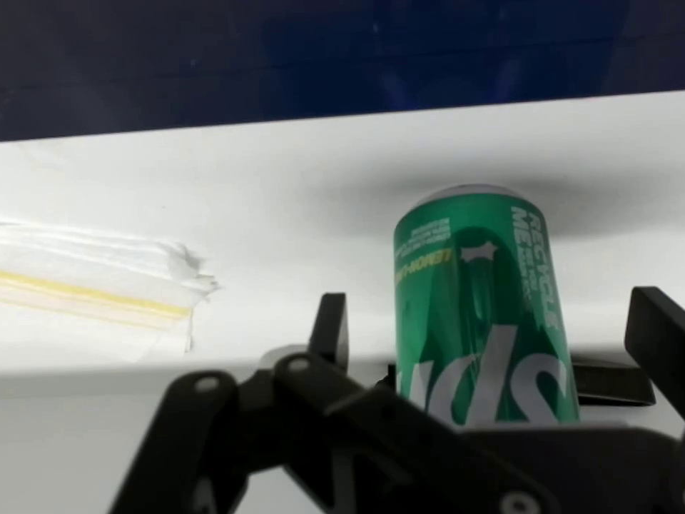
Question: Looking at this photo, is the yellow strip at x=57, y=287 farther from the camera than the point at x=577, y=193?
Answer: yes

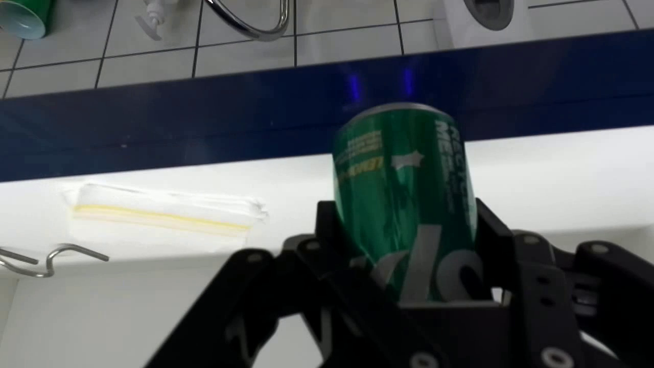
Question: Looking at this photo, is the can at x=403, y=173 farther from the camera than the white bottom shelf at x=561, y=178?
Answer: no

